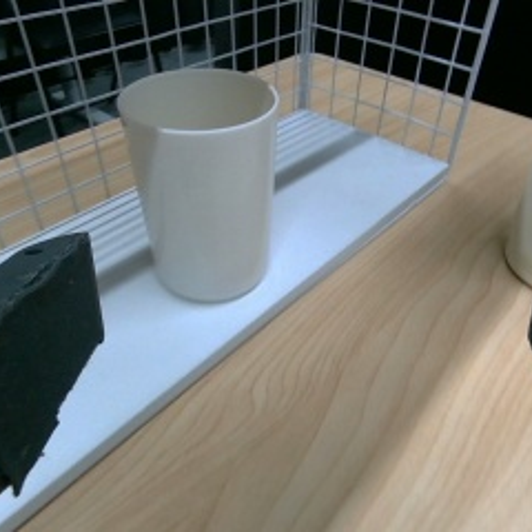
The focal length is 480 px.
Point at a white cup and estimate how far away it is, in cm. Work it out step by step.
Location: (198, 111)
Edges: (198, 69), (198, 300)
Apparent span = 300 − 69 = 231 px
Real span ≈ 11.7 cm
Depth = focal length × real span ÷ apparent span = 480 × 11.7 ÷ 231 = 24.3 cm
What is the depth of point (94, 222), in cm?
31.3
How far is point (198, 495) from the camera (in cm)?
20.0
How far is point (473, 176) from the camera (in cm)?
40.3
